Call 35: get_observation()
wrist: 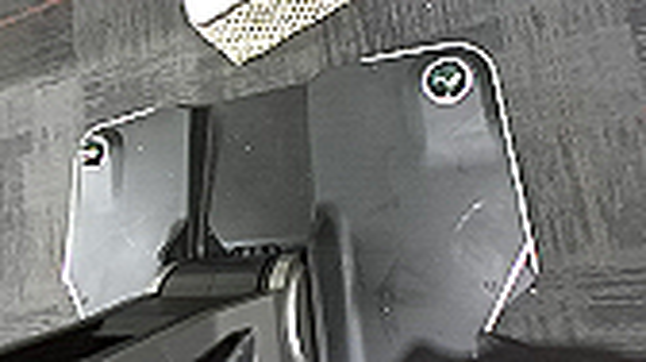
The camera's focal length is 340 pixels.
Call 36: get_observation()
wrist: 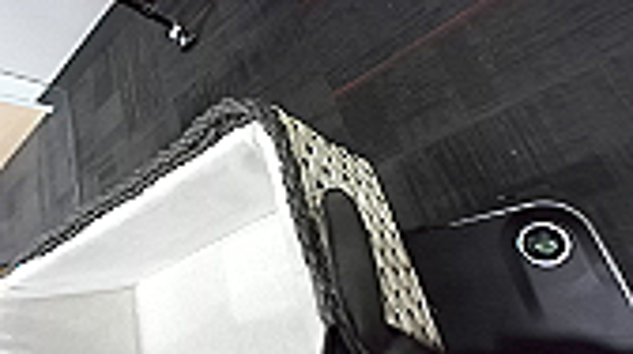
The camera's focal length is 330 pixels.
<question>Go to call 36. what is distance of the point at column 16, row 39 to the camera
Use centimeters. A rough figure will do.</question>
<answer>156 cm</answer>
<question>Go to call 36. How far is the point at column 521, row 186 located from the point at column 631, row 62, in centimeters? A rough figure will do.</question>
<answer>28 cm</answer>
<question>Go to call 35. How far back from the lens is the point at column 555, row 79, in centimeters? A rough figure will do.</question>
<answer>55 cm</answer>
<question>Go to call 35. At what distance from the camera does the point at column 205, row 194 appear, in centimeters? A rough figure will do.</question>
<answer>51 cm</answer>
